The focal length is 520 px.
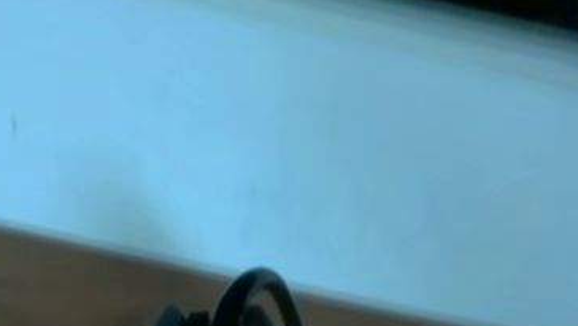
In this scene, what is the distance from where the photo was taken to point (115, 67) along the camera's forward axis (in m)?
0.504

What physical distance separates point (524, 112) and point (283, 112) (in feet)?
0.761

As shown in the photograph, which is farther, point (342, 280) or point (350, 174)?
point (342, 280)

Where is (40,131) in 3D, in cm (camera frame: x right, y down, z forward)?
(-28.0, -3.6, 54.8)

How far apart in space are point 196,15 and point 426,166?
0.287 metres

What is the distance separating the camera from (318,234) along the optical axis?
2.076 feet

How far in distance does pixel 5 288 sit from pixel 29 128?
18.9 centimetres

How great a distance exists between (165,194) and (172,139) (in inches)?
3.18

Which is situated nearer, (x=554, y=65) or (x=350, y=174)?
(x=554, y=65)

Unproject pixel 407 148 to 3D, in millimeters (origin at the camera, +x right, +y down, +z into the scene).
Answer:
(120, -15, 559)

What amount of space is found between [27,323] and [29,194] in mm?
158

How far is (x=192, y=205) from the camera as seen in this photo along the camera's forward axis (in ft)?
2.002

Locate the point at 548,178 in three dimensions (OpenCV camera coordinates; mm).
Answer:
(267, 16, 580)

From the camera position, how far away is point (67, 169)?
0.580m

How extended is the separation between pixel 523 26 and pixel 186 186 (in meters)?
0.379

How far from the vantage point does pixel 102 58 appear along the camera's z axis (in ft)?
1.633

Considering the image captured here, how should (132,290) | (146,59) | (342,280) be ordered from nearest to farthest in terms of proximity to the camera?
(146,59) < (132,290) < (342,280)

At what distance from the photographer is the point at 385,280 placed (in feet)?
2.224

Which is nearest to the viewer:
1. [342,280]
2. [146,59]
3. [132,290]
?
[146,59]

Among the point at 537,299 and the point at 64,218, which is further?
the point at 537,299

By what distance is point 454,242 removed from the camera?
636 millimetres

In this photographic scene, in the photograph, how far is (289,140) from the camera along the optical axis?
55.5cm

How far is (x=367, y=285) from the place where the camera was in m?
0.682
